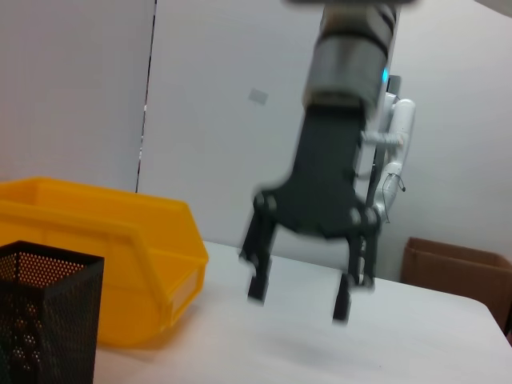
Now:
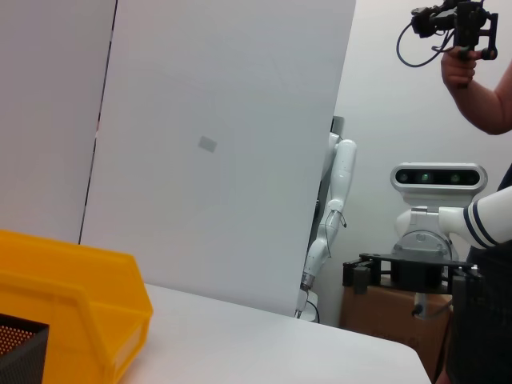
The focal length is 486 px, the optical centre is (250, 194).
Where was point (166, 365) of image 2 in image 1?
[224, 312]
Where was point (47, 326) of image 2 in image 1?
[102, 258]
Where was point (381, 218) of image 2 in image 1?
[442, 181]
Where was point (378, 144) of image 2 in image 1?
[439, 104]
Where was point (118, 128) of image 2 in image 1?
[168, 84]
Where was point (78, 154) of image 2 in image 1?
[129, 112]
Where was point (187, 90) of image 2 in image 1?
[236, 39]
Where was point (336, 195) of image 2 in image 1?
[394, 158]
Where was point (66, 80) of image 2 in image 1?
[114, 34]
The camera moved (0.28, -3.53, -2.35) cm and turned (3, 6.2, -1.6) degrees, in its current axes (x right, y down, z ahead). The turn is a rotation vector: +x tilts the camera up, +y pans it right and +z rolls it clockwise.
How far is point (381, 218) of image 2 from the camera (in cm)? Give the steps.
Same point in image 1: (442, 181)
Lens distortion: small
Corrected for the turn = (442, 181) rotated by (-3, -6.2, 1.6) degrees = (383, 211)
Shift in y = 211 − 218 = -7 px, too small to triangulate
Depth by eye ≈ 283.6 cm
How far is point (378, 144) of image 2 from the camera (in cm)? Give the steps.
Same point in image 1: (439, 104)
Lens distortion: small
Corrected for the turn = (439, 104) rotated by (-3, -6.2, 1.6) degrees = (381, 137)
Shift in y = 137 − 144 = -7 px, too small to triangulate
Depth by eye ≈ 279.1 cm
